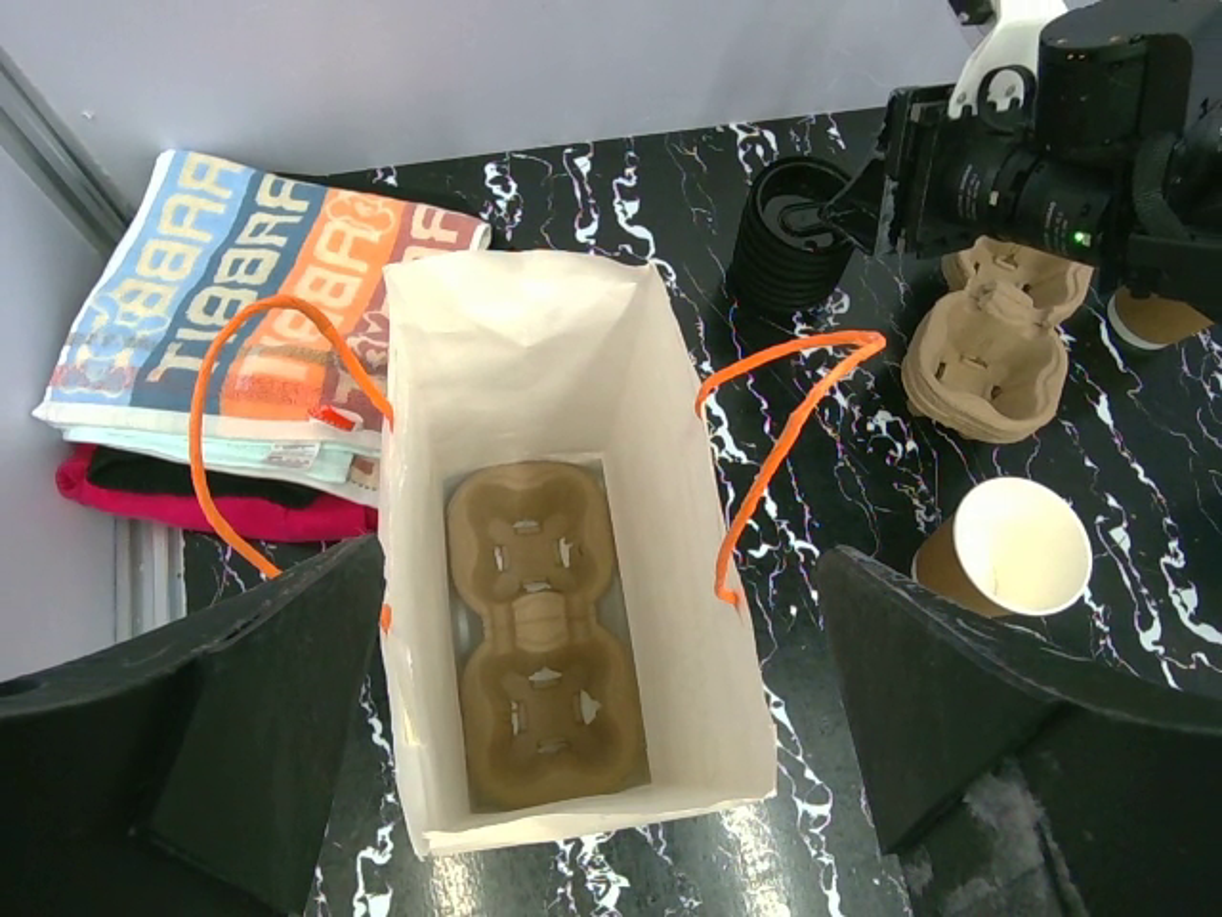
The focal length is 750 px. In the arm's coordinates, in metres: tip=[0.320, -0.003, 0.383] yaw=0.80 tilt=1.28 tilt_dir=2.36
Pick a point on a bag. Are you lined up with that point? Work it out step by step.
Bag: at (537, 354)
Where the gripper would land, going straight down: (571, 717)
Error right in the image: about -0.025 m
Error up in the image: about 0.151 m
Image right, in the arm's axes = (cos(yaw), sin(yaw)) = (cos(0.80), sin(0.80)) = (0.697, 0.717)
Image up, in the arm's axes = (-sin(yaw), cos(yaw)) = (-0.717, 0.697)
Move = error right * image right + error up * image up = -0.025 * (0.697, 0.717) + 0.151 * (-0.717, 0.697) = (-0.126, 0.087) m
New position = tip + move = (0.320, -0.003) + (-0.126, 0.087) = (0.194, 0.084) m
Length of the move = sqrt((-0.126)^2 + 0.087^2) = 0.153 m
Lined up (within 0.02 m)? 0.153 >= 0.02, so no
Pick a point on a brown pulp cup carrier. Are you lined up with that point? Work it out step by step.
Brown pulp cup carrier: at (531, 545)
Where the gripper would land, going straight down: (571, 717)
Error right in the image: about -0.031 m
Error up in the image: about 0.112 m
Image right, in the arm's axes = (cos(yaw), sin(yaw)) = (cos(0.80), sin(0.80)) = (0.697, 0.717)
Image up, in the arm's axes = (-sin(yaw), cos(yaw)) = (-0.717, 0.697)
Move = error right * image right + error up * image up = -0.031 * (0.697, 0.717) + 0.112 * (-0.717, 0.697) = (-0.102, 0.056) m
New position = tip + move = (0.320, -0.003) + (-0.102, 0.056) = (0.218, 0.053) m
Length of the move = sqrt((-0.102)^2 + 0.056^2) = 0.116 m
Lined up (within 0.02 m)? 0.116 >= 0.02, so no
